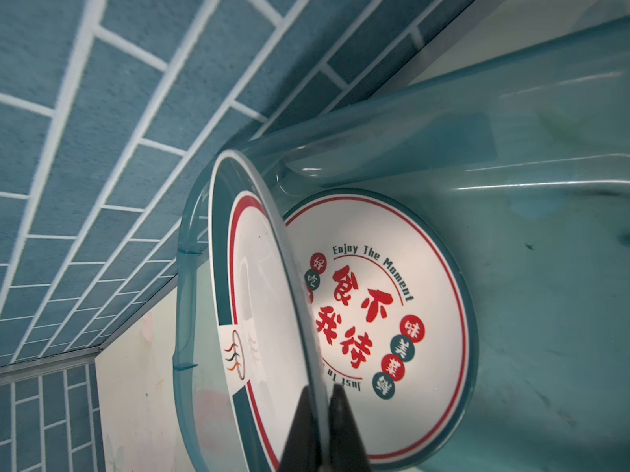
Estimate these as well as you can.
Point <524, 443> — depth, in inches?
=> 6.1 inches
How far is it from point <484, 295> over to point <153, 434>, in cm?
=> 55.5 centimeters
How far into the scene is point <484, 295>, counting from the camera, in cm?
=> 17.2 centimeters
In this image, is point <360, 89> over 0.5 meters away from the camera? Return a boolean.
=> false
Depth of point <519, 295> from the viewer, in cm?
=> 16.2 centimeters
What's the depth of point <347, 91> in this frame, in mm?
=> 241 millimeters
